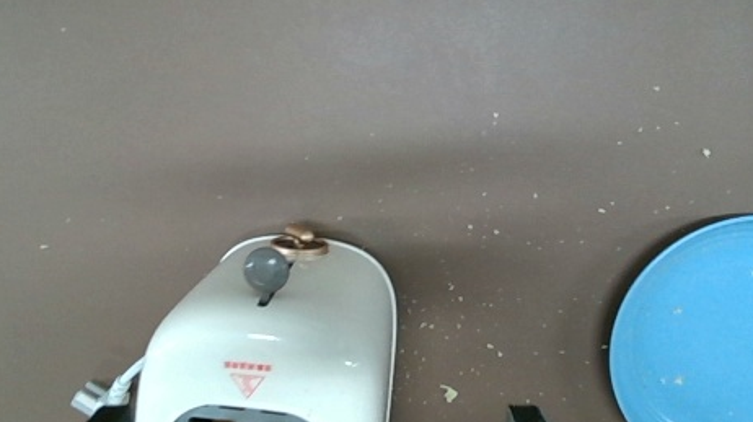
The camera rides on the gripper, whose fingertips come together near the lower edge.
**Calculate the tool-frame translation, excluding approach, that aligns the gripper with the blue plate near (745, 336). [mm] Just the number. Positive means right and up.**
[285, -75]

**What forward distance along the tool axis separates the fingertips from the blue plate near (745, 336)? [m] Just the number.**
0.281

